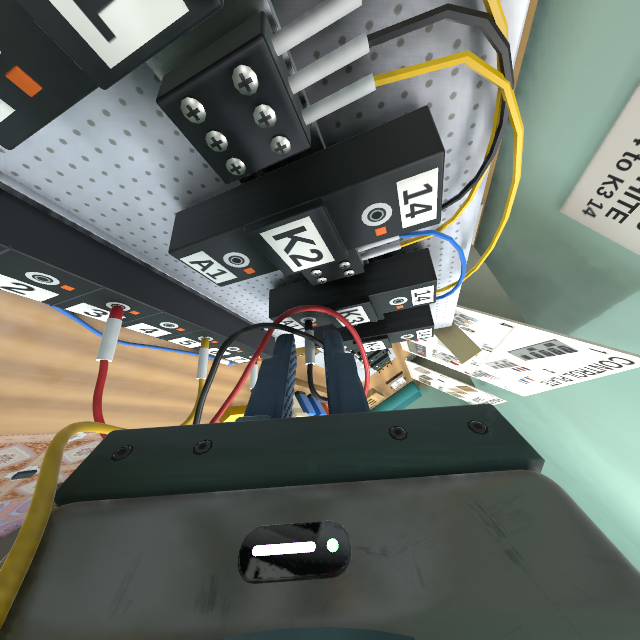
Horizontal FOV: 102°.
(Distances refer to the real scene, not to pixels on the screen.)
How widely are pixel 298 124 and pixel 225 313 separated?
0.156 metres

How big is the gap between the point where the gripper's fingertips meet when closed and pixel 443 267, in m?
0.104

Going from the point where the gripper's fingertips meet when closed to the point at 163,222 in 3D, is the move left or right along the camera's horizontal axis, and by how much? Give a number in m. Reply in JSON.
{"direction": "left", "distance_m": 0.068}

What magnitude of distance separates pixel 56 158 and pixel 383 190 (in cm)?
11.6

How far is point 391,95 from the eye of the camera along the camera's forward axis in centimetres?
8.1

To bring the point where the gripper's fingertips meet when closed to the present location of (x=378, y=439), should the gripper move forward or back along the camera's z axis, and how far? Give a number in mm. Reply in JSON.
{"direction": "back", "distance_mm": 98}

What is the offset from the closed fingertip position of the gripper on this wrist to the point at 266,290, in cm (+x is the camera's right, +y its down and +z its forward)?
(-3.2, -3.8, 2.5)

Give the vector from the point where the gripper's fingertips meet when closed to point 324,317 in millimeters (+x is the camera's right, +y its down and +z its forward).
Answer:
(10, -18, 11)

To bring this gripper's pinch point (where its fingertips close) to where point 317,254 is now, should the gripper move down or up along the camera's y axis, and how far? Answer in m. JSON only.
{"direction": "up", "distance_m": 0.043}

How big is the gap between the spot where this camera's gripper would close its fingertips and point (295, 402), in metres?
0.332

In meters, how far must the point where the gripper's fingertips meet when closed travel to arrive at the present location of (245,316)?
0.084

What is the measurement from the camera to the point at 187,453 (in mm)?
65

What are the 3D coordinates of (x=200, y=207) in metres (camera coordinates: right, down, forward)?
(-0.049, -0.046, 0.106)

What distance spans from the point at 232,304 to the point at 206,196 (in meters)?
0.104

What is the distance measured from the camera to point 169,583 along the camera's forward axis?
0.041 meters

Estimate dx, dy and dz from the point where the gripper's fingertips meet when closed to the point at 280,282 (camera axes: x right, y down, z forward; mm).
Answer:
(-21, -42, 16)

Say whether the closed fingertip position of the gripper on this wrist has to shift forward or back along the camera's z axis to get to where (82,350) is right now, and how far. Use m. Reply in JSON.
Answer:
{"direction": "forward", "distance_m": 0.065}

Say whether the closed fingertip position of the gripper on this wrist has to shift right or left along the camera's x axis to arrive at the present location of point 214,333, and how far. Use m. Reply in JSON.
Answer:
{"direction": "left", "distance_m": 0.071}

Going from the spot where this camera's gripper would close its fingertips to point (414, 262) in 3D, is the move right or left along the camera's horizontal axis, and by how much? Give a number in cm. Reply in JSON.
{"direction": "right", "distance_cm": 6.0}

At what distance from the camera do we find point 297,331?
6.13 inches
